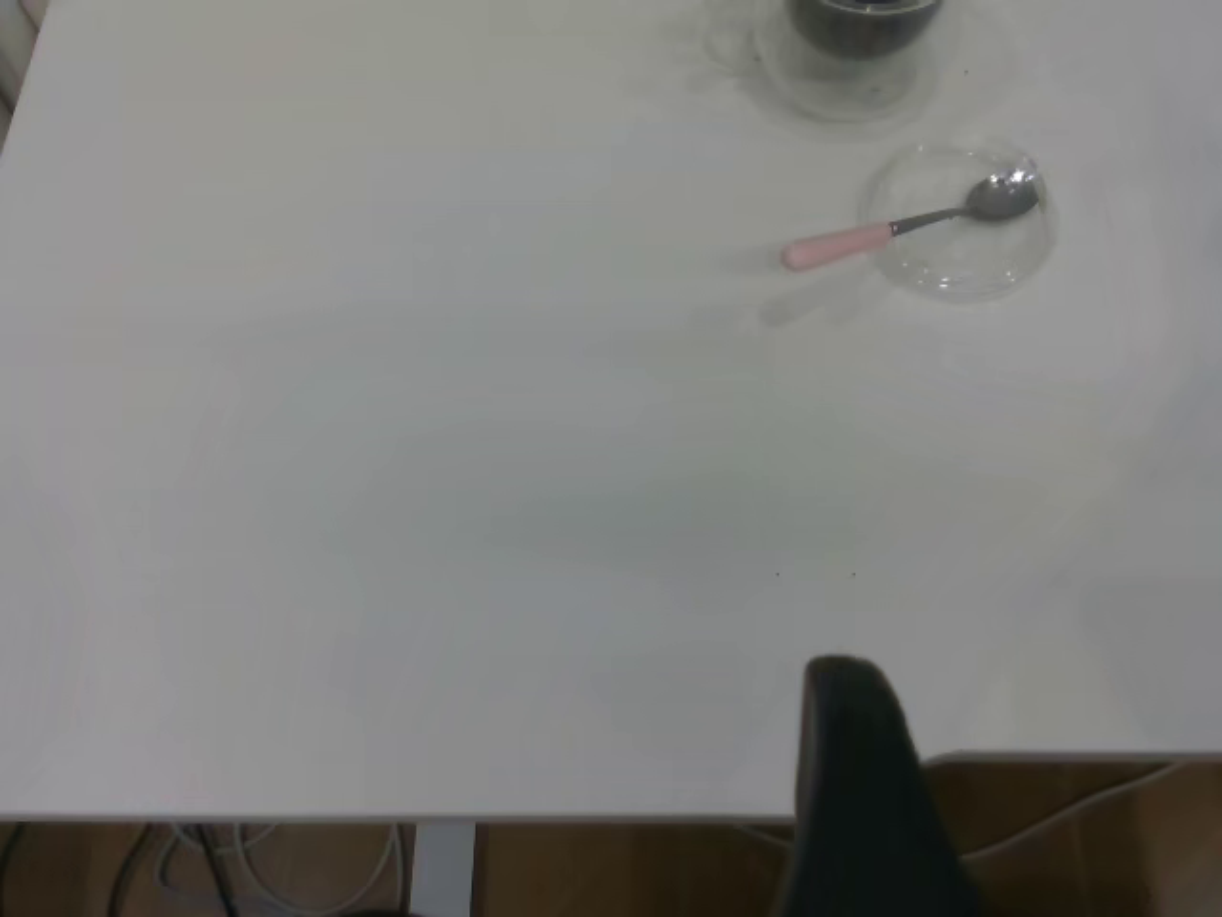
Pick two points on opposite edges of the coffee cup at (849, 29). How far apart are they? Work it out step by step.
Real size ~ 5.7 cm
Edges: (797, 29), (923, 29)
Size in the image = 923 - 797 = 126 px
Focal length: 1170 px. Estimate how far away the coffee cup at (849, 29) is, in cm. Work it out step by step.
Depth = focal length * real size / size in the image = 1170 * 5.7 / 126 = 52.9 cm
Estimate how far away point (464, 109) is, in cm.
59.4
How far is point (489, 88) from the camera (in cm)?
60.0
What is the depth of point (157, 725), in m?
0.46
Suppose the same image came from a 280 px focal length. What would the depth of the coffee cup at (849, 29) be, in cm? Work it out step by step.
Depth = focal length * real size / size in the image = 280 * 5.7 / 126 = 12.7 cm
